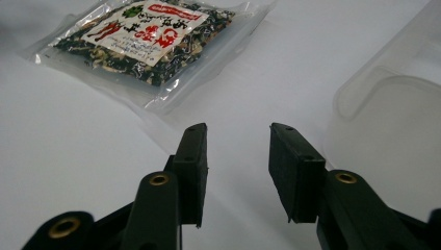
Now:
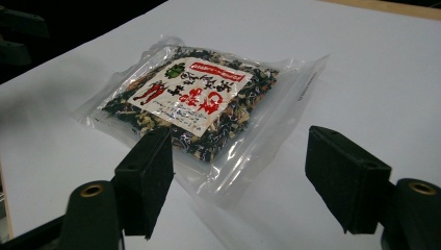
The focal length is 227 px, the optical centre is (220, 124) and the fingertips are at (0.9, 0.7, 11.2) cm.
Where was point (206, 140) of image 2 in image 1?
[158, 68]
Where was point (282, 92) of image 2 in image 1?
[235, 30]
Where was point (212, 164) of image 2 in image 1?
[162, 87]
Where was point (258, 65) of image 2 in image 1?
[215, 7]
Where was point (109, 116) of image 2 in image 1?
[61, 51]
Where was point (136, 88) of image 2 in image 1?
[91, 26]
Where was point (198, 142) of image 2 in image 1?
[150, 70]
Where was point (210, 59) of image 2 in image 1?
[169, 2]
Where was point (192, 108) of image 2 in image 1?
[147, 43]
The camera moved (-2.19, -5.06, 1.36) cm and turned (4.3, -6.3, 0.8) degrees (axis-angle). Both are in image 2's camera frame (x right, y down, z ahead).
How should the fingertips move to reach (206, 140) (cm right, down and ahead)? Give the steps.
Match in image 1: (158, 68)
Lens distortion: small
With the camera's turn undone = (158, 68) rotated by (-4.3, 6.3, -0.8) degrees = (184, 88)
Parallax in y = 88 - 140 = -52 px
Pixels from centre = 88 - 124 = -36 px
Depth = (focal length · move down - pixels from centre · move ahead) / parallax = (227 · (-5.06) - (-36) · 1.36) / (-52) = (-1148.62 - (-48.96)) / (-52) = -1099.66 / (-52) = 21.1 cm
Right of the camera = (x - centre x) · depth / focal length = (206 - 220) · 21.1 / 227 = -1.3 cm
Down from the camera = (y - centre y) · depth / focal length = (140 - 124) · 21.1 / 227 = 1.5 cm
From the fingertips = (right, down, depth) - fingertips = (-1.3, 1.5, 21.1) - (0.9, 0.7, 11.2) = (-2.2, 0.8, 9.9) cm
Is that point where the fingertips would close? no
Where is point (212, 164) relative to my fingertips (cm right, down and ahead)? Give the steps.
Match in image 1: (162, 87)
Lens distortion: small
With the camera's turn undone = (162, 87) rotated by (-4.3, 6.3, -0.8) degrees = (188, 106)
Parallax in y = 106 - 164 = -58 px
Pixels from centre = 106 - 124 = -18 px
Depth = (focal length · move down - pixels from centre · move ahead) / parallax = (227 · (-5.06) - (-18) · 1.36) / (-58) = (-1148.62 - (-24.48)) / (-58) = -1124.14 / (-58) = 19.4 cm
Right of the camera = (x - centre x) · depth / focal length = (212 - 220) · 19.4 / 227 = -0.7 cm
Down from the camera = (y - centre y) · depth / focal length = (164 - 124) · 19.4 / 227 = 3.4 cm
From the fingertips = (right, down, depth) - fingertips = (-0.7, 3.4, 19.4) - (0.9, 0.7, 11.2) = (-1.6, 2.7, 8.2) cm
Is that point where the fingertips would close? no
